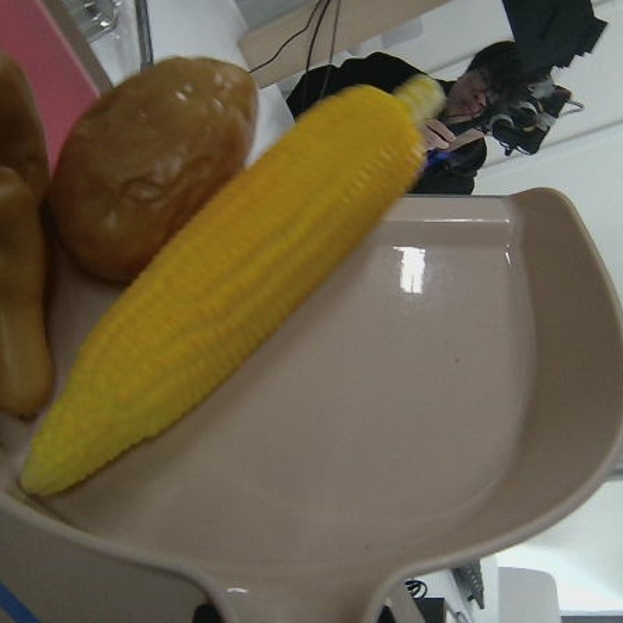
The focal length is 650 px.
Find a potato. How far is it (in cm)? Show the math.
Location: (163, 139)
Edges: (62, 243), (236, 66)
Span in the image = sqrt((236 - 62)^2 + (243 - 66)^2) = 248 px
Actual span: about 7.1 cm
Distance = focal length * actual span / span in the image = 650 * 7.1 / 248 = 18.6 cm
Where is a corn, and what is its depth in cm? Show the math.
Location: (263, 244)
Edges: (177, 233), (274, 329)
Span in the image = sqrt((274 - 177)^2 + (329 - 233)^2) = 136 px
Actual span: about 3.7 cm
Distance = focal length * actual span / span in the image = 650 * 3.7 / 136 = 17.7 cm
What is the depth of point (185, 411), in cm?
16.9
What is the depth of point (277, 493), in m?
0.178
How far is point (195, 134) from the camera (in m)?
0.178
